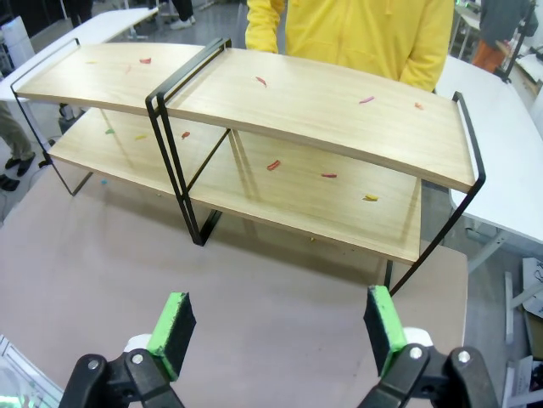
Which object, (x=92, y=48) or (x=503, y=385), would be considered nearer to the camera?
(x=92, y=48)

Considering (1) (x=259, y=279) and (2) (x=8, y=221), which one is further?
(2) (x=8, y=221)

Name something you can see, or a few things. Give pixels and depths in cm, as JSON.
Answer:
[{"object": "shelves", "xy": [323, 101], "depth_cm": 37.9}]

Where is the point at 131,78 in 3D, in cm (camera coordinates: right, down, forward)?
(-22.3, -20.8, 42.1)

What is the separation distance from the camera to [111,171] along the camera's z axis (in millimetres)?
545

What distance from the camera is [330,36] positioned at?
52.9cm

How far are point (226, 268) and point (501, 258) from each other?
150.0cm

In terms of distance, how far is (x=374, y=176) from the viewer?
0.55 metres

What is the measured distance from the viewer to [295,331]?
0.53 metres

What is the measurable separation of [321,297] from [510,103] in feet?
4.40

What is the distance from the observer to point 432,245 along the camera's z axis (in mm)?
397

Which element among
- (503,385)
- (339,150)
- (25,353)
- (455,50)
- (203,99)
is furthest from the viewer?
(455,50)

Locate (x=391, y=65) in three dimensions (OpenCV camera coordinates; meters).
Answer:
(0.237, -0.288, 0.533)

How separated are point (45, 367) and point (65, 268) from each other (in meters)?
0.24

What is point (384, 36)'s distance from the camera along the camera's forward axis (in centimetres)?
49.2

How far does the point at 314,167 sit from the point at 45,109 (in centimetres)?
242.4

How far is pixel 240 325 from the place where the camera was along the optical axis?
539 millimetres

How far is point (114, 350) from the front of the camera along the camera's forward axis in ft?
1.62
